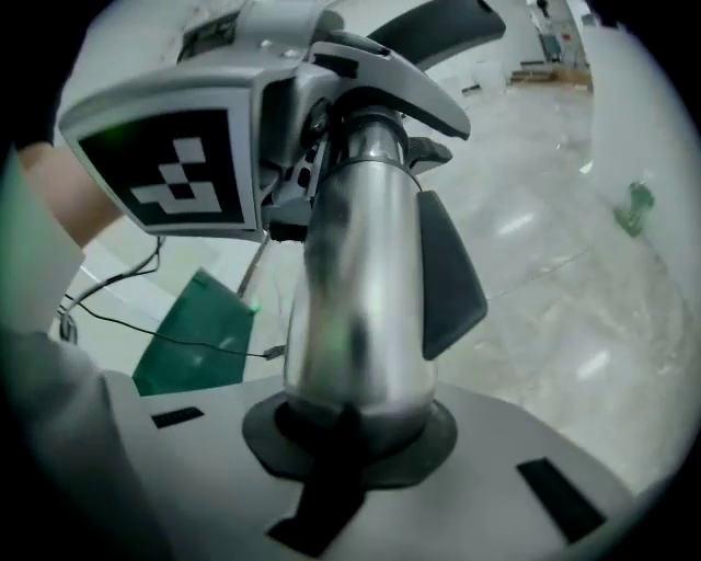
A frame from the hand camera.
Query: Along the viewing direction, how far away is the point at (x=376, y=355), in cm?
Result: 9.7 cm or so.
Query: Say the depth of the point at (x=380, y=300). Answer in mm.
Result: Looks like 101 mm.
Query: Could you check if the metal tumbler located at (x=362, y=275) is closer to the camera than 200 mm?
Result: Yes
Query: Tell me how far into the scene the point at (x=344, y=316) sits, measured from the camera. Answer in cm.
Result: Roughly 10.2 cm.
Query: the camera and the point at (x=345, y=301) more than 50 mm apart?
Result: Yes
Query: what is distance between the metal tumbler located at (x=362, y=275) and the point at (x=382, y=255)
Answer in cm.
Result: Close to 1.9 cm.
